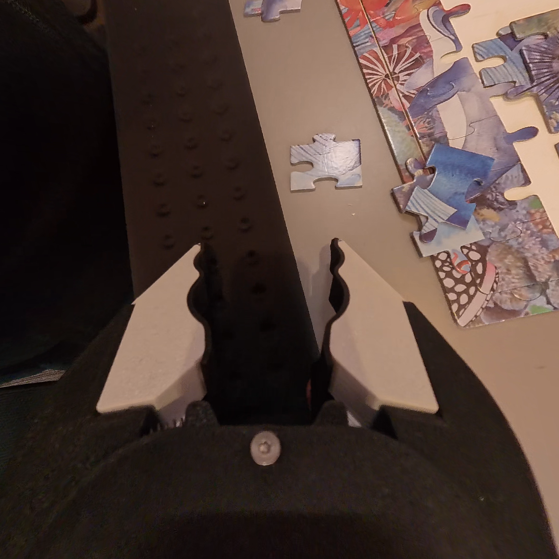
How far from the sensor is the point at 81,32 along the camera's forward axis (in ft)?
0.557

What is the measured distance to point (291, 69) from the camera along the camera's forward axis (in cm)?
18.8

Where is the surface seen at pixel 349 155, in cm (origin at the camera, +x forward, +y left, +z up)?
(17.0, -4.6, 8.2)

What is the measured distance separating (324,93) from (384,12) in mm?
75

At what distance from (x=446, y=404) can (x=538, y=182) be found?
0.165 meters

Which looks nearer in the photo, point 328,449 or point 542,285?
point 328,449

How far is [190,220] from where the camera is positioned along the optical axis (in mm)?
153

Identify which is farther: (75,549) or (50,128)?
(50,128)

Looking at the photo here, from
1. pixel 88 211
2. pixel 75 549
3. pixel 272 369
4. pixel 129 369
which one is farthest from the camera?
pixel 88 211

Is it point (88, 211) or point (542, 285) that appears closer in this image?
point (542, 285)

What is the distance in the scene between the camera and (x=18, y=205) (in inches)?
5.64

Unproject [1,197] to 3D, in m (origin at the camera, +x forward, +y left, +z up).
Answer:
(0.134, 0.153, 0.045)

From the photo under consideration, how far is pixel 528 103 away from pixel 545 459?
19.7cm

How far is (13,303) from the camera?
162 mm

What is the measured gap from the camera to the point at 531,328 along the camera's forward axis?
5.67 inches

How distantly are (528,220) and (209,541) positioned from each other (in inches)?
7.88

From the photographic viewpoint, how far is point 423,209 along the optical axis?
0.156m

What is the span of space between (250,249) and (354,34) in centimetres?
18.0

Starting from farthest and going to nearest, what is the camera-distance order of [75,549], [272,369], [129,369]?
[272,369] → [129,369] → [75,549]

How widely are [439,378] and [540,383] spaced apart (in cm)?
11.8

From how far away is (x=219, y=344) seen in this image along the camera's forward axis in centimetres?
14.1

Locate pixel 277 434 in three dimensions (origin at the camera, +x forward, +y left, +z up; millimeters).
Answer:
(53, 1, -31)

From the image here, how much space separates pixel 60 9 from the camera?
156 millimetres
